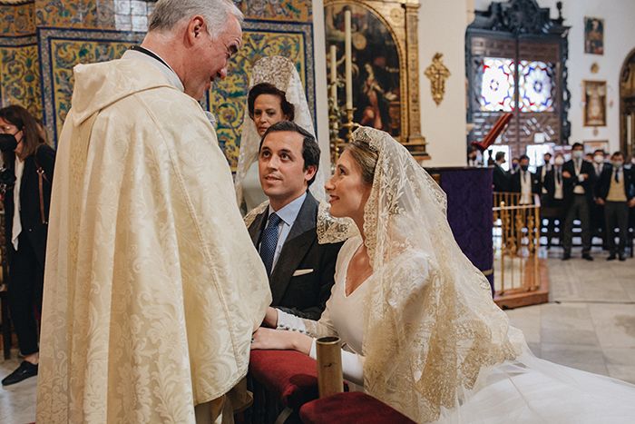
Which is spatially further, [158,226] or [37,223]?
[37,223]

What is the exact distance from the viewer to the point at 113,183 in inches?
56.9

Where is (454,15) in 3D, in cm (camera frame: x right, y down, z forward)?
(223, -320, 1027)

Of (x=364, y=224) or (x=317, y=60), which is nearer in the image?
(x=364, y=224)

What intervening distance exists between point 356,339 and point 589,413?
75cm

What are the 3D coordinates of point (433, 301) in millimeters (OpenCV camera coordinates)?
(349, 271, 1898)

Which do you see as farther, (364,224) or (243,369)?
(364,224)

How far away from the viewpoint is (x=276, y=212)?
234cm

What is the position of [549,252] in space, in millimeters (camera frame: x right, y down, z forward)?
(3611, 636, 9805)

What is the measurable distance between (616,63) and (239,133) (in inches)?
590

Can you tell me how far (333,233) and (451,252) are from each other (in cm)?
50

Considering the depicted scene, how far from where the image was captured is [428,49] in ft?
33.6

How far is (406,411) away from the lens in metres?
1.89

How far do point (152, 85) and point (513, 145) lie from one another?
14858 mm

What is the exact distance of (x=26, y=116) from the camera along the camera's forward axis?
3.95 meters

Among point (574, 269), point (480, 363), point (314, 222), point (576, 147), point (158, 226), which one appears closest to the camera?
point (158, 226)

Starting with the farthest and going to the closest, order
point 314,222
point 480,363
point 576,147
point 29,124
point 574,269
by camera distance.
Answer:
point 576,147, point 574,269, point 29,124, point 314,222, point 480,363

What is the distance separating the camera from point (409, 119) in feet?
33.4

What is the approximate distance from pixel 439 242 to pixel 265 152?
746 mm

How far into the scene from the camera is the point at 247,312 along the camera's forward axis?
1.51 meters

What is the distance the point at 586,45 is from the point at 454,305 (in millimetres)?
16195

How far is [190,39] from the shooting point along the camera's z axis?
1.62 metres

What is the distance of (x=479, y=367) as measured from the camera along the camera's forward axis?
6.32 ft
